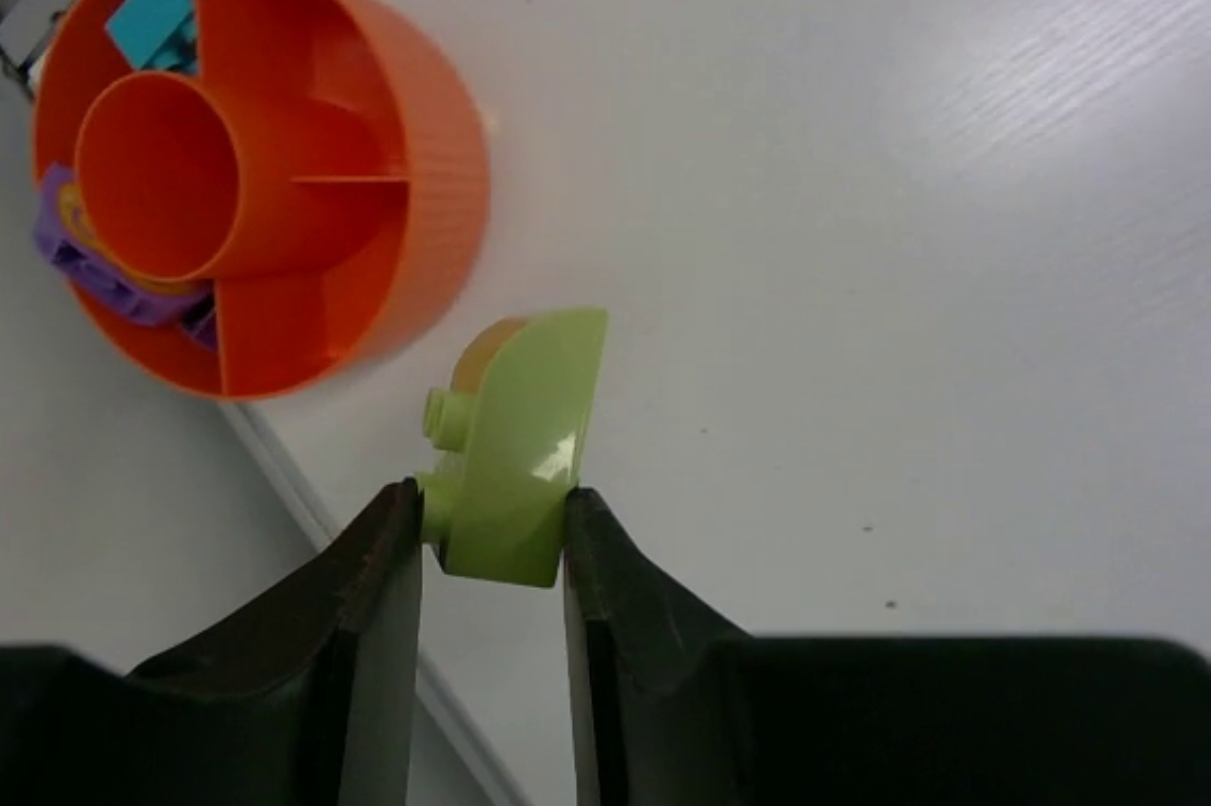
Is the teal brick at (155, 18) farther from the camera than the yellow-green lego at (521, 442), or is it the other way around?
the teal brick
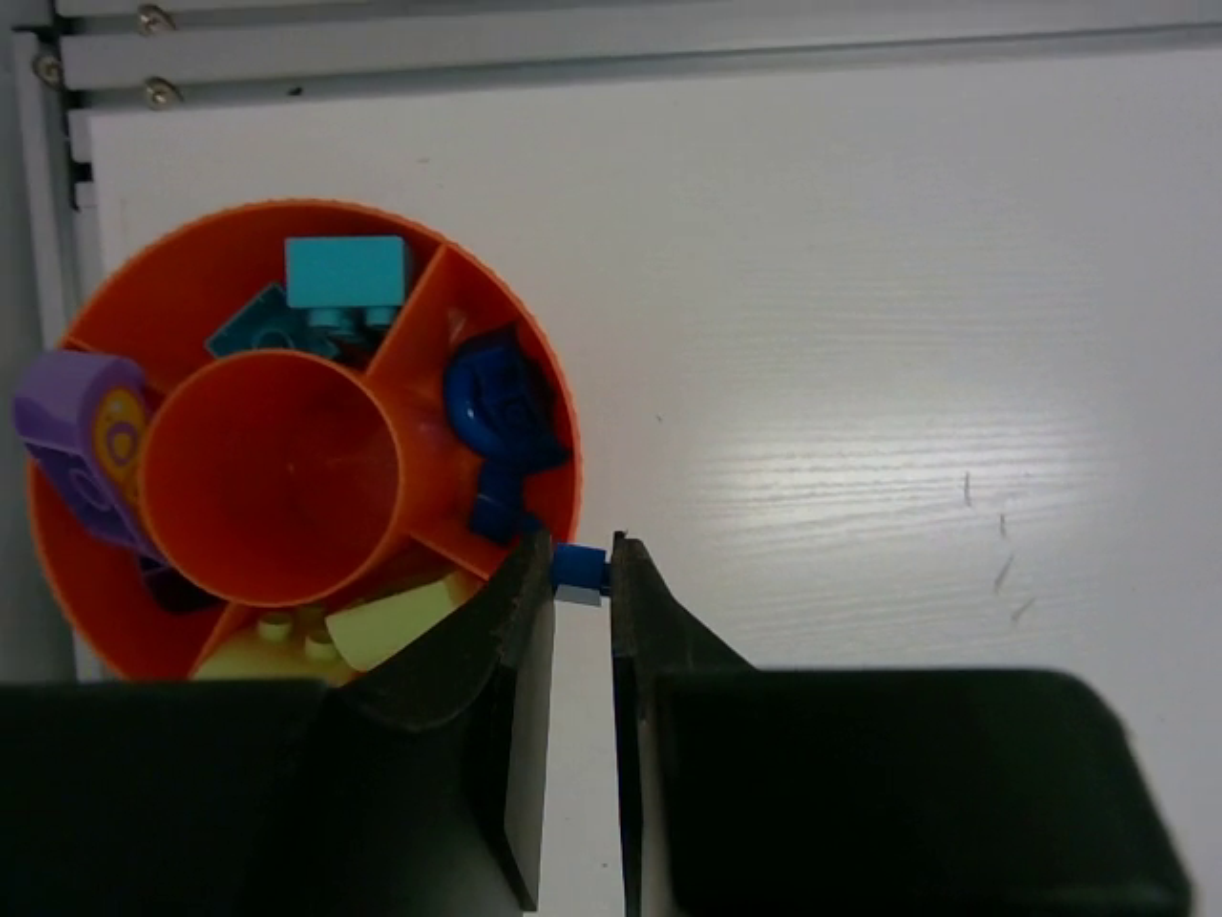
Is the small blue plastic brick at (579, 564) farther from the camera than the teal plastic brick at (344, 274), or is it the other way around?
the teal plastic brick
